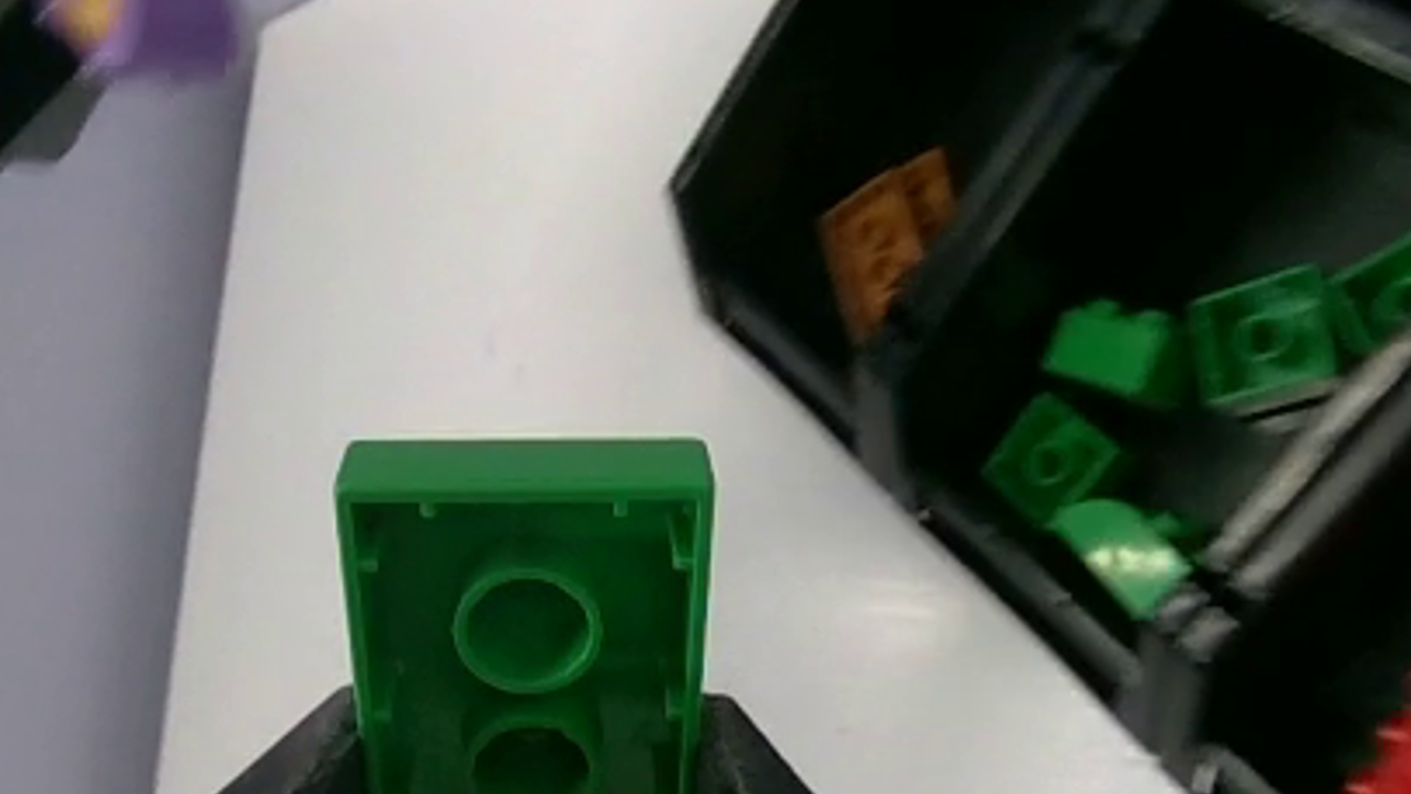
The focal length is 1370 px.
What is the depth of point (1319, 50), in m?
0.33
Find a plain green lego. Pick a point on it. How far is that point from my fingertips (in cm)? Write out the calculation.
Where the fingertips would meet: pixel (536, 728), depth: about 14.9 cm
Plain green lego: pixel (532, 573), depth: about 11.6 cm
Forward = object depth - fingertip depth = 11.6 - 14.9 = -3.3 cm
Right of the fingertips: about 0.1 cm
Down from the fingertips: about -1.7 cm
Straight-line distance = sqrt(forward^2 + right^2 + down^2) = sqrt((-3.3)^2 + 0.1^2 + (-1.7)^2) = 3.7 cm
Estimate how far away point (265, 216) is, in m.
0.85
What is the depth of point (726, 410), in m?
0.55
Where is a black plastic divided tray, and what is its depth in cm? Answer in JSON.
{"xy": [1357, 12], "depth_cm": 31.5}
